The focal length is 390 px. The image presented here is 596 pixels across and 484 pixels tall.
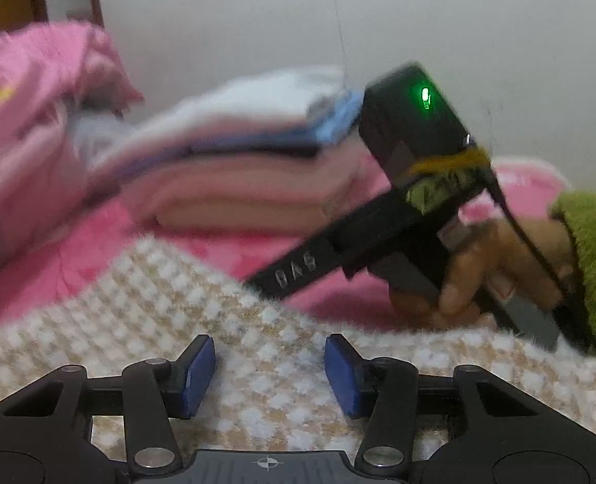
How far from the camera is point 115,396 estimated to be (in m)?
0.080

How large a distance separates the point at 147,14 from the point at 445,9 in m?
1.215

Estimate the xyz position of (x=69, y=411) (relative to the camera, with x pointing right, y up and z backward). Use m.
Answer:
(-0.047, -0.035, -0.065)

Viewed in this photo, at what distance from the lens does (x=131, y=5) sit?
141.1cm

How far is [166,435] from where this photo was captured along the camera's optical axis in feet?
0.207

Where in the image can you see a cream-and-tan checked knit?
(175,328)

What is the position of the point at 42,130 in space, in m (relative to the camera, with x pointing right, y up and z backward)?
(-0.397, 0.182, -0.501)

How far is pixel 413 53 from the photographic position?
1.021 meters

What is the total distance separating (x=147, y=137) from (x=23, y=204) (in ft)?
0.841

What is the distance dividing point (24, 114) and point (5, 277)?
266 millimetres

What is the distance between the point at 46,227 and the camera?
0.507 m

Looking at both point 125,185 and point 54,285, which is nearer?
point 54,285

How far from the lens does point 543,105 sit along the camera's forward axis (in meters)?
0.899

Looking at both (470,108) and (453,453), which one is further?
(470,108)

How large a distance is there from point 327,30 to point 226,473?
4.167 feet

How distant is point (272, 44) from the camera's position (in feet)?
3.982

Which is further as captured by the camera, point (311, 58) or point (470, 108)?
point (311, 58)

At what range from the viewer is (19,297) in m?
0.357
